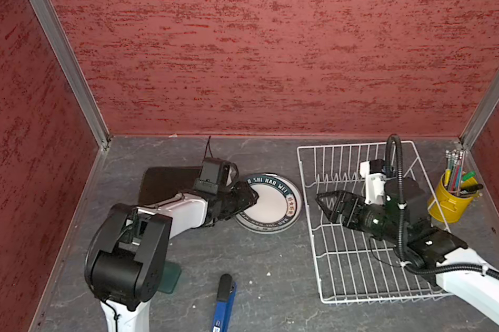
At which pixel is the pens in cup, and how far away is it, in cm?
(457, 182), 99.3 cm
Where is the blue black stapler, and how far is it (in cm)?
(227, 287), 87.2 cm
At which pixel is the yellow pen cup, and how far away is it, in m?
(450, 208), 0.987 m
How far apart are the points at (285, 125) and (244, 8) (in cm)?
41.3
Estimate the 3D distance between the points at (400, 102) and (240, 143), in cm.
51.6
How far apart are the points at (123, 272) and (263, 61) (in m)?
0.715
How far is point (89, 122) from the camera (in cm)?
120.2
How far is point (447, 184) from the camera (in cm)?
100.1
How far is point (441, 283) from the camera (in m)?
0.589
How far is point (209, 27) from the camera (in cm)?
97.9
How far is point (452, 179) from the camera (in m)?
0.989
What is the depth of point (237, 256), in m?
0.974
